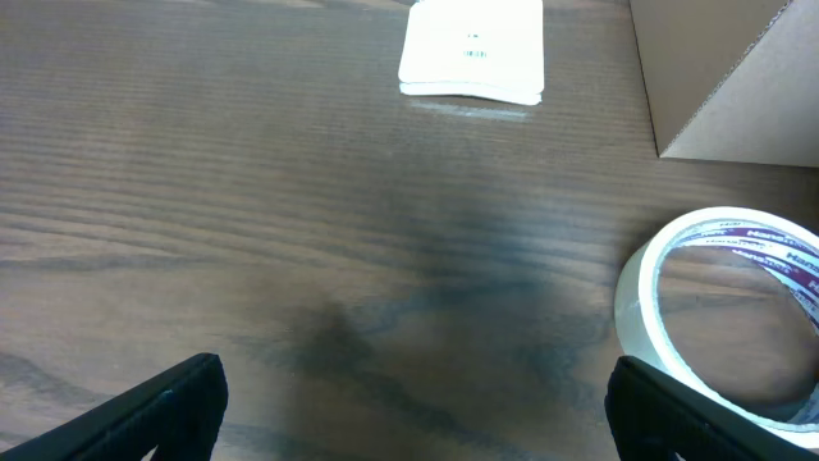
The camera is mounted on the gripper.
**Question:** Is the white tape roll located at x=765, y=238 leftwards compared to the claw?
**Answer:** no

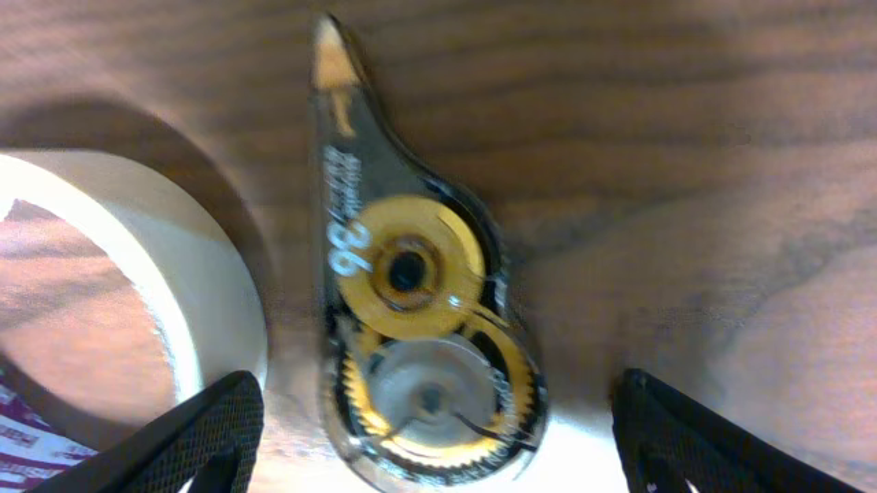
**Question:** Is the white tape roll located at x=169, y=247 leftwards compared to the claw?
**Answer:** yes

